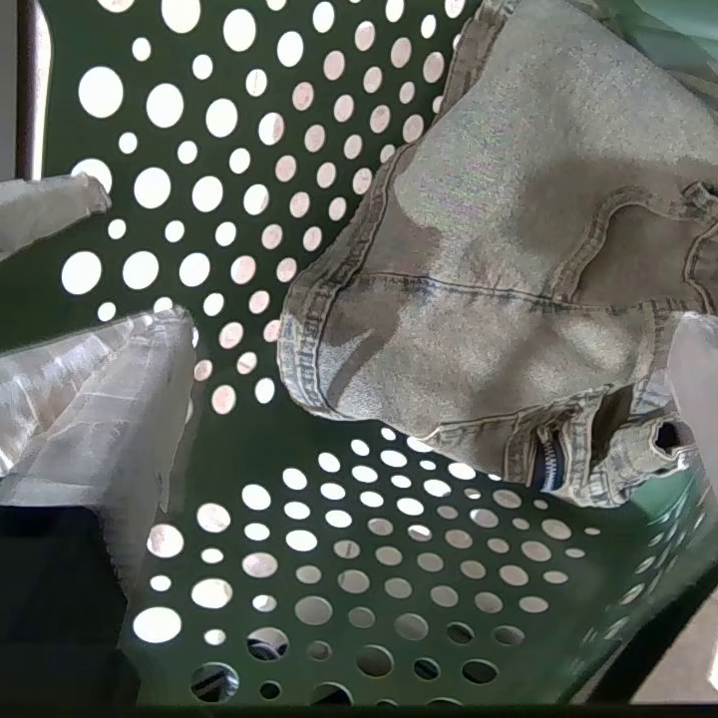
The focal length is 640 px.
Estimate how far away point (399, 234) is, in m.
0.338
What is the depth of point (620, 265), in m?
0.348
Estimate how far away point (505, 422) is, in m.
0.337
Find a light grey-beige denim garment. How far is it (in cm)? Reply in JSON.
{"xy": [596, 197], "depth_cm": 34.0}
